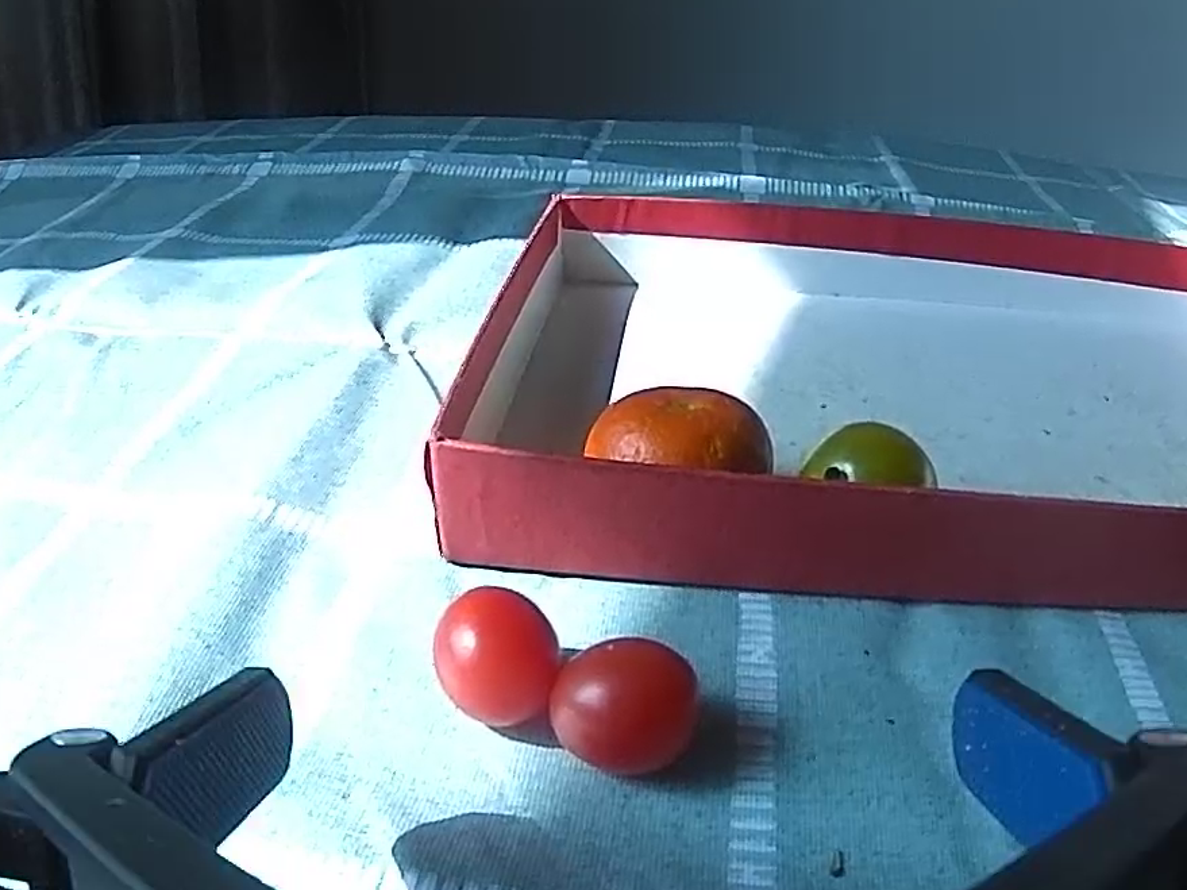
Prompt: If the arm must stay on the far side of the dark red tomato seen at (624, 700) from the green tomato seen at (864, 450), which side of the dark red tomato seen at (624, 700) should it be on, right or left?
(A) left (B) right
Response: A

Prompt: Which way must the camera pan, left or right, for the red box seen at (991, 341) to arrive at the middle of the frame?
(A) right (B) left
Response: A

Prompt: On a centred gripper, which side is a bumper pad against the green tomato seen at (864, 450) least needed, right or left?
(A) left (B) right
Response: A

